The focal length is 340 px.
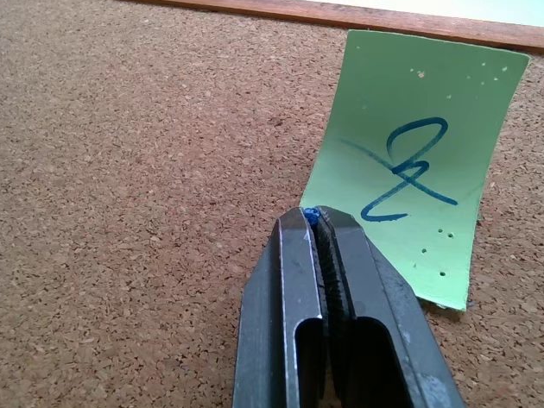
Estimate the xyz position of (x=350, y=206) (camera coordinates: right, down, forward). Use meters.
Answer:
(0.025, 0.001, 0.108)

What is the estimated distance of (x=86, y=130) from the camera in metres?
0.140

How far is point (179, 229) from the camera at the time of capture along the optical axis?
110mm

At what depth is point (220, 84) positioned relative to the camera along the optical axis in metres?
0.152

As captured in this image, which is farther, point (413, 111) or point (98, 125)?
point (98, 125)

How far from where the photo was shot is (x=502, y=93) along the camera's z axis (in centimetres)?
9.9

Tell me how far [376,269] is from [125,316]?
70mm

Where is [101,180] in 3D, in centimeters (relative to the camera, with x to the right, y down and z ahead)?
(-6.3, -0.9, 12.4)

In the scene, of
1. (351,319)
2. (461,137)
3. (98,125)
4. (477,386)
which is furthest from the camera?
(98,125)

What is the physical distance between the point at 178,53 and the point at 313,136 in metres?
0.089

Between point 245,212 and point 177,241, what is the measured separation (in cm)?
2.4

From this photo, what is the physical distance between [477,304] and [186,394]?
0.262ft

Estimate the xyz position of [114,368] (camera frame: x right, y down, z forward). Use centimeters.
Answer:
(-4.1, 4.3, 8.7)

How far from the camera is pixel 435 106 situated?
0.105 metres

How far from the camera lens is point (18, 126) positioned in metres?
0.145

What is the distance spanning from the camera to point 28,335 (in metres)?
0.093

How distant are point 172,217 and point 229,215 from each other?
1.9 centimetres

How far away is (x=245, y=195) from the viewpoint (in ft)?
0.383

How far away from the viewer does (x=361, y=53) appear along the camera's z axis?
0.354 feet

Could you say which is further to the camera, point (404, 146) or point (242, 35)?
point (242, 35)

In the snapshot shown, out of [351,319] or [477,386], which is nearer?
[351,319]

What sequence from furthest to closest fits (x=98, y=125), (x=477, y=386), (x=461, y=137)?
1. (x=98, y=125)
2. (x=461, y=137)
3. (x=477, y=386)

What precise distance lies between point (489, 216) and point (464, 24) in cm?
10.9
